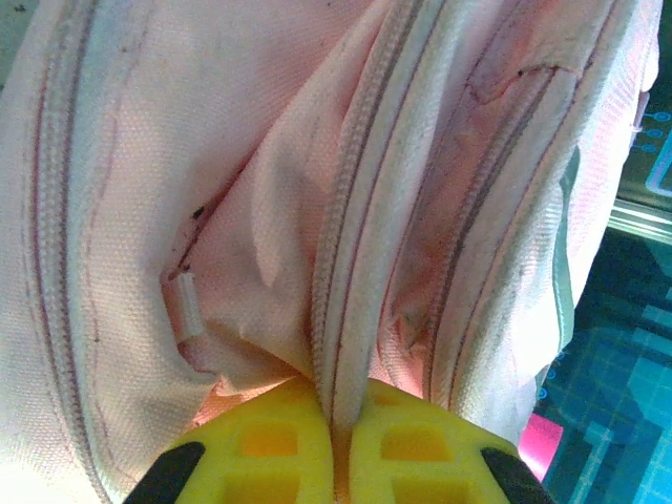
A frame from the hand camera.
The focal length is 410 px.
[request] Find the depth of point [148, 291].
[reply] 75 mm
[request] What is the depth value of point [150, 428]?
[reply] 80 mm
[request] Tell me by how much point [586, 371] is farther from the camera than point [154, 138].
[reply] 618 mm
[request] Depth of point [441, 360] from the viewer?
[reply] 88 mm
[request] Give the 3D distance separating point [154, 138] and point [148, 291].
[reply] 28 mm
[request] I'd like the distance from the camera to point [443, 226].
[reply] 83 mm
